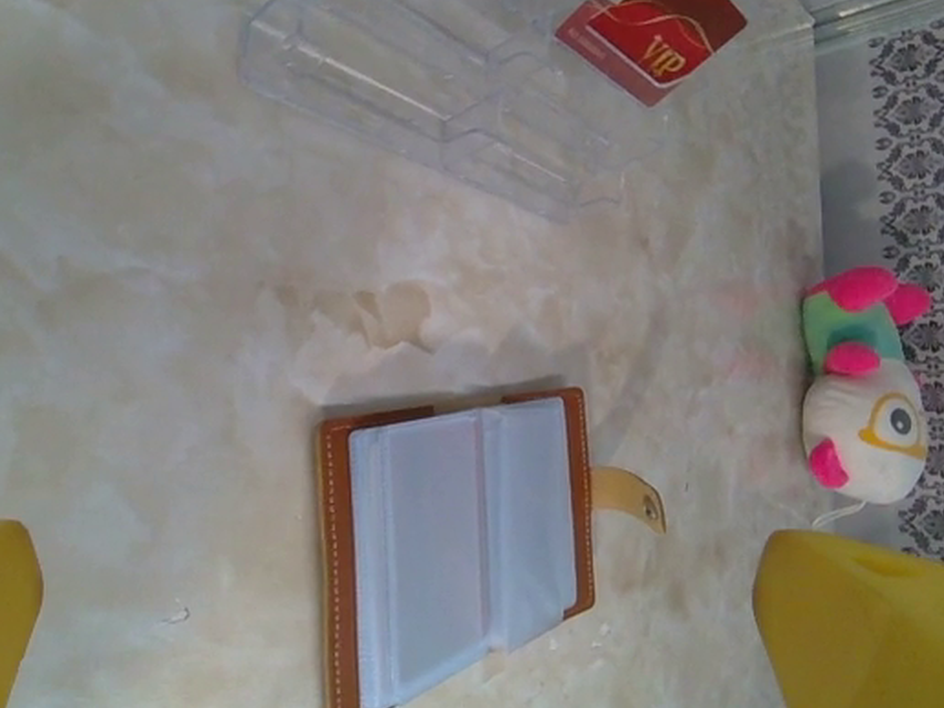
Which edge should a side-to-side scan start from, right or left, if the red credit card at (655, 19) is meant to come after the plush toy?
right
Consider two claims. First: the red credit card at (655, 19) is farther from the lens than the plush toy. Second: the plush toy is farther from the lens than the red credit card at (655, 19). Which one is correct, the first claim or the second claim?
the second claim
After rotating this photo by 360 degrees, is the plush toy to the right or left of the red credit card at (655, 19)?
right
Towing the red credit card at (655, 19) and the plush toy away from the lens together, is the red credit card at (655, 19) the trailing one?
yes
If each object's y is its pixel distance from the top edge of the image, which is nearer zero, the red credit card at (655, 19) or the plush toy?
the red credit card
